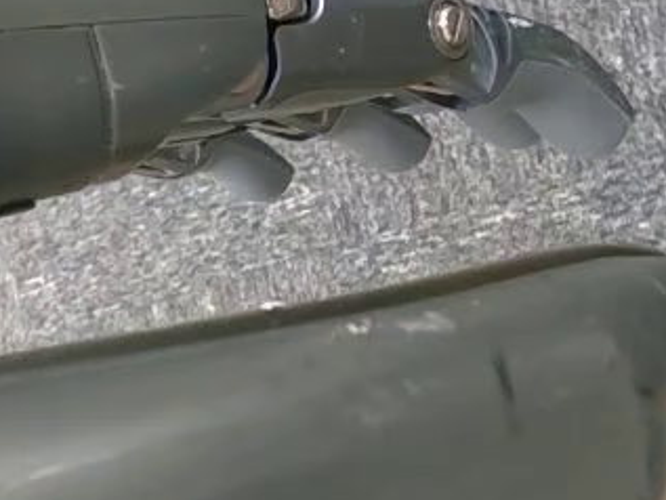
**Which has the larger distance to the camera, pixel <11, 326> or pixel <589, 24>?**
Pixel <11, 326>.

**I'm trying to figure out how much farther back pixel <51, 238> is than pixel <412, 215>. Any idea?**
About 29.7 cm.

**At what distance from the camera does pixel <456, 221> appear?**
About 70.4 cm.

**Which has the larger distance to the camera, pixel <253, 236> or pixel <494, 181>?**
Pixel <253, 236>.

